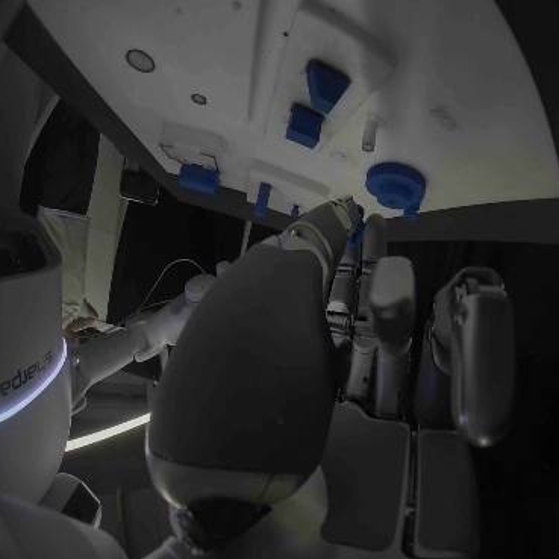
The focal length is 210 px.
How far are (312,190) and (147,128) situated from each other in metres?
0.209

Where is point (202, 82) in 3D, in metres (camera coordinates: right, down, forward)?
(-0.055, -0.106, 0.111)

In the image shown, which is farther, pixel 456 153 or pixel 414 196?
pixel 414 196

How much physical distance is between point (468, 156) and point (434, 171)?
3.7 cm

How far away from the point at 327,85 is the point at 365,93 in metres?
0.024

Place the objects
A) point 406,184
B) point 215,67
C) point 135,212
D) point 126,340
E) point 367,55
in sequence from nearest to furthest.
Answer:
point 367,55 < point 215,67 < point 406,184 < point 126,340 < point 135,212

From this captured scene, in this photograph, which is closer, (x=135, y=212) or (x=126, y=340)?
(x=126, y=340)

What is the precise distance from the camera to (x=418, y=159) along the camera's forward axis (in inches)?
5.18

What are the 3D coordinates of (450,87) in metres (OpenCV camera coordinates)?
(0.086, -0.081, 0.065)

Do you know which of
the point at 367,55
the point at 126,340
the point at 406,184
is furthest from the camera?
the point at 126,340

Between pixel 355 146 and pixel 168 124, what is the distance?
19.1 cm

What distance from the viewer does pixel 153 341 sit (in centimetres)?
50.8

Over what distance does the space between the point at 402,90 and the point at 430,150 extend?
55mm

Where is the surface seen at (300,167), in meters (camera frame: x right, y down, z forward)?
(0.022, -0.100, 0.216)

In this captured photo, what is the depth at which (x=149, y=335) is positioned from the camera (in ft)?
1.661

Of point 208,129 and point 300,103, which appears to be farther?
point 208,129

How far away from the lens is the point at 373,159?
158mm

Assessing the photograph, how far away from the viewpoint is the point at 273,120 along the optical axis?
0.140 meters

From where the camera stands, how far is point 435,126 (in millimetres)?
94

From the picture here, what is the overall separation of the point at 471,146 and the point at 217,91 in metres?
0.178

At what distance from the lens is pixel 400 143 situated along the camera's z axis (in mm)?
124

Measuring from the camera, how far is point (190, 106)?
141 millimetres

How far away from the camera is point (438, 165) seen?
12.6 cm
